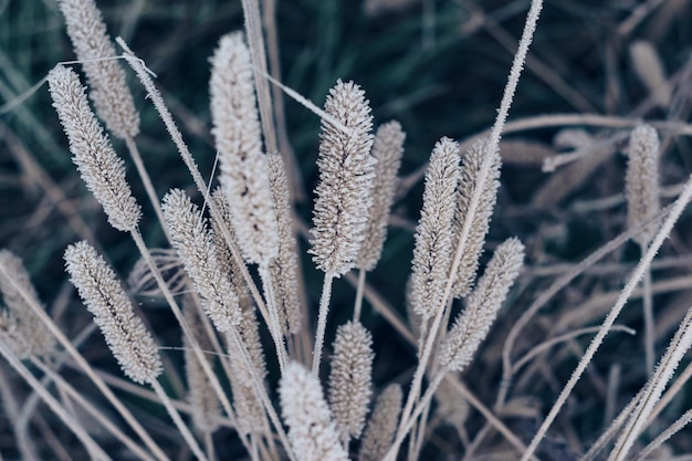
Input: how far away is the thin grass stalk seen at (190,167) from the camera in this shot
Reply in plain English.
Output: The thin grass stalk seen at (190,167) is at a depth of 29.6 cm.
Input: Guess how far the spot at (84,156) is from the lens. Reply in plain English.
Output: Along the camera's viewing axis, the spot at (84,156) is 28.8 cm out.
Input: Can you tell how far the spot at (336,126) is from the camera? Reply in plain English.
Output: From the viewpoint of this photo, the spot at (336,126) is 27.2 cm away.
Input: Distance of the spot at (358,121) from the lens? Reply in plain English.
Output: The scene depth at the spot at (358,121) is 27.3 cm.
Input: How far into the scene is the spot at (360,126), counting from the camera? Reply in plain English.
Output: Along the camera's viewing axis, the spot at (360,126) is 27.4 cm out.
